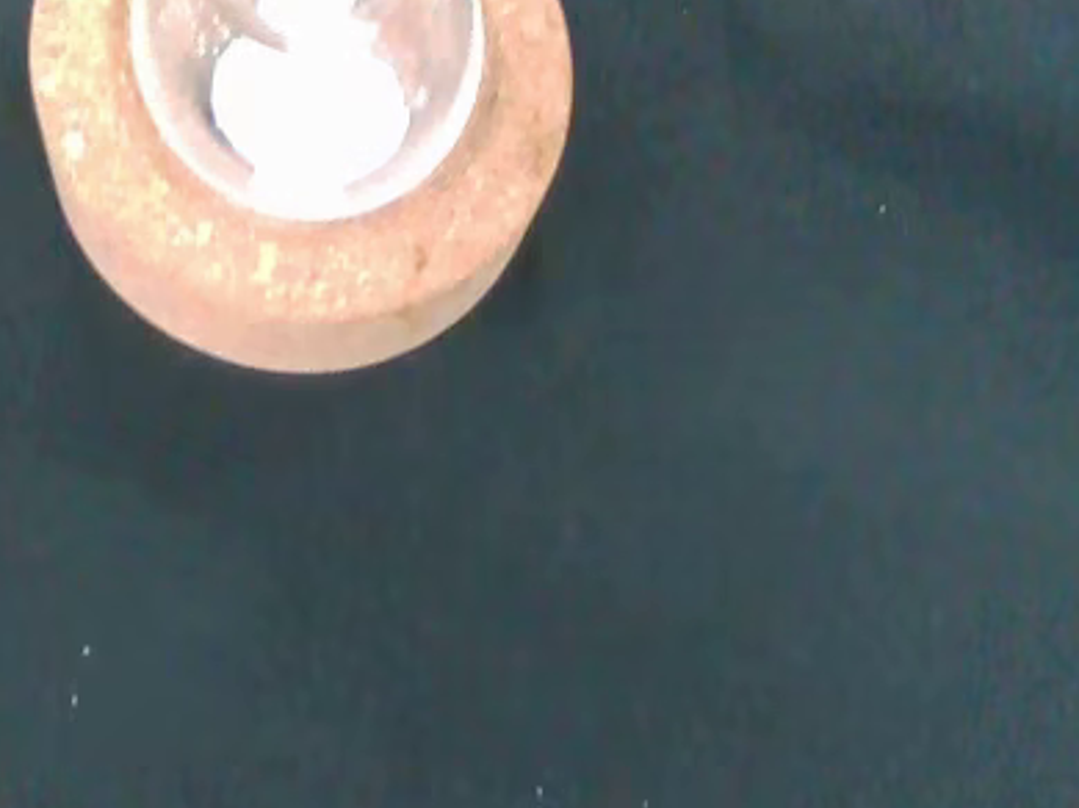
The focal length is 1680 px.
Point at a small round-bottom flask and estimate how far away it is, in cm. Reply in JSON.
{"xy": [305, 12], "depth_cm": 21.1}
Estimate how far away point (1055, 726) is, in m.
0.28
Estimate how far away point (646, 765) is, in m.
0.27
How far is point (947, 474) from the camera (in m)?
0.28
